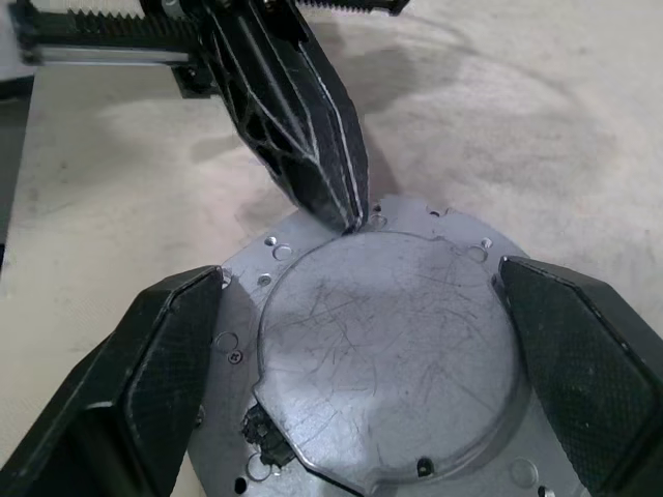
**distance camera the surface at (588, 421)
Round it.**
About 0.07 m.

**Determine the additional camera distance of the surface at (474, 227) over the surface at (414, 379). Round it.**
Roughly 0.02 m.

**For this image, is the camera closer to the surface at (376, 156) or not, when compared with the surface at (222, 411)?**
no

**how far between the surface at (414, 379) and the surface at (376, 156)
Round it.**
Straight line: 0.10 m.

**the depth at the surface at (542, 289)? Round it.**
Its depth is about 0.08 m.

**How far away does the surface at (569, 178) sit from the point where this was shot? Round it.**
0.15 m from the camera.

